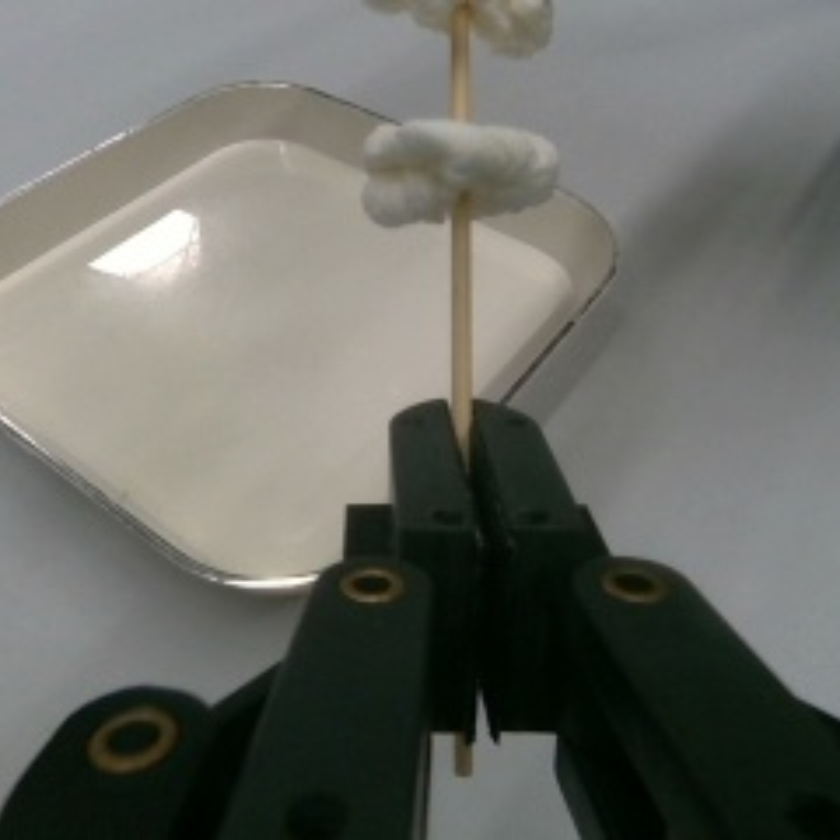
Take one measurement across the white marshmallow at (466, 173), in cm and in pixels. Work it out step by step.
True size ~ 2.9 cm
Endpoints: (369, 173), (554, 173)
Size in the image = 554 - 369 = 185 px
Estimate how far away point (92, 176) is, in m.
0.228
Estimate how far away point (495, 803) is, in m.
0.133
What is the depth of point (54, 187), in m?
0.219
